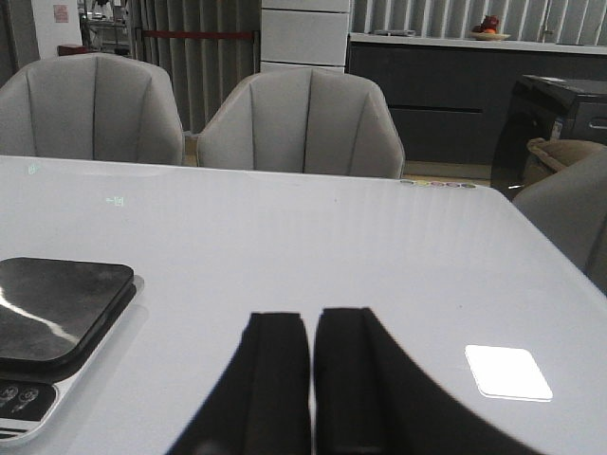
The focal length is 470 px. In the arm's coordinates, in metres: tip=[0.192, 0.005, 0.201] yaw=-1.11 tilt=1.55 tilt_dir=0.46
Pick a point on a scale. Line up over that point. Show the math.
Scale: pixel (53, 332)
Spot straight below the gripper: (312, 344)
Gap right in the picture ≈ -0.192 m
Gap up in the picture ≈ 0.205 m
Picture right, in the arm's axes = (cos(yaw), sin(yaw)) = (cos(-1.11), sin(-1.11)) = (0.445, -0.896)
Picture up, in the arm's axes = (-sin(yaw), cos(yaw)) = (0.896, 0.445)
Move = gap right × picture right + gap up × picture up = -0.192 × (0.445, -0.896) + 0.205 × (0.896, 0.445) = (0.098, 0.263) m
New position = tip + move = (0.192, 0.005) + (0.098, 0.263) = (0.290, 0.268) m
Length of the move = √(0.098² + 0.263²) = 0.281 m
Lined up already (within 0.02 m)? 0.281 ≥ 0.02, so no
